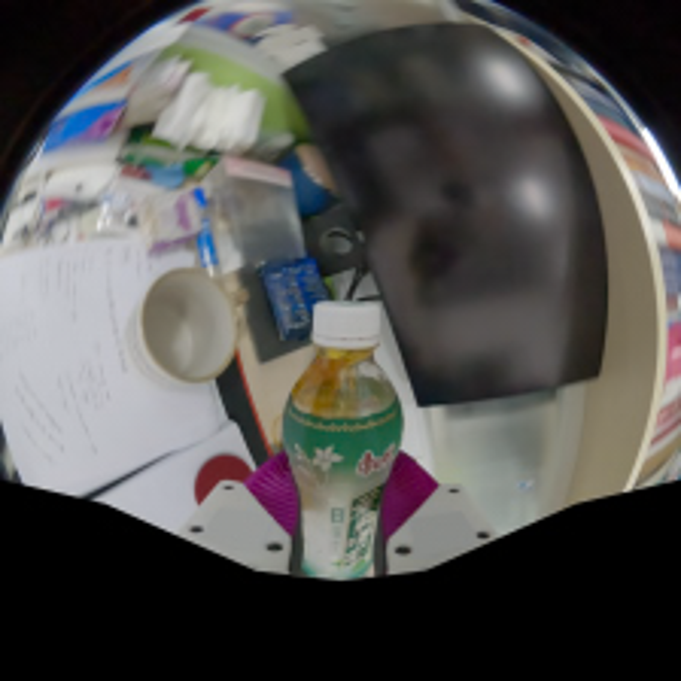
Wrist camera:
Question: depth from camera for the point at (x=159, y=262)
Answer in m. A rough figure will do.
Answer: Roughly 0.22 m from the viewpoint.

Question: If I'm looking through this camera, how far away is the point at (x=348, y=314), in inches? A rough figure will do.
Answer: It's roughly 4 in from the lens.

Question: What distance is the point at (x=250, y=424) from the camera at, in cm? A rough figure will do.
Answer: Roughly 31 cm.

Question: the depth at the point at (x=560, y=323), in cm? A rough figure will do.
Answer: 24 cm or so.

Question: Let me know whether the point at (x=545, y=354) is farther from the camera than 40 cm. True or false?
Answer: False

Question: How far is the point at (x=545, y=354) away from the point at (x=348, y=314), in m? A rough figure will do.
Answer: approx 0.32 m

